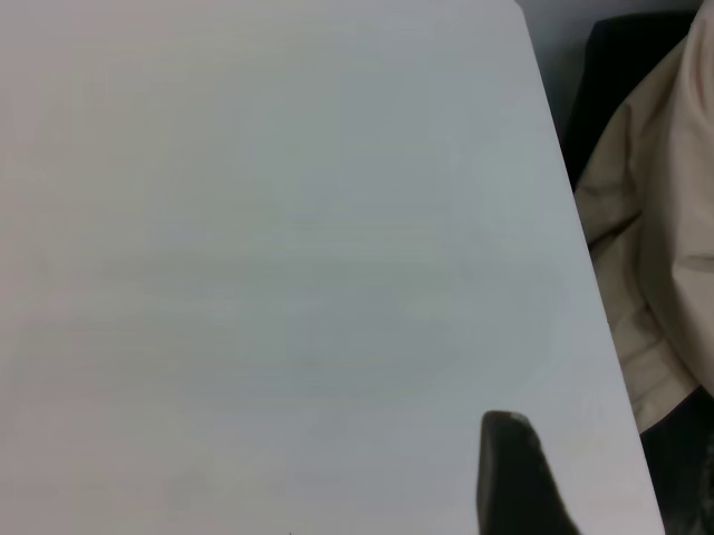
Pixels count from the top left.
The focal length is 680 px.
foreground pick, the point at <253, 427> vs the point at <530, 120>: the point at <253, 427>
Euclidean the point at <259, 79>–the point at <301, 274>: 8.6 in
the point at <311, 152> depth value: 23.8 in
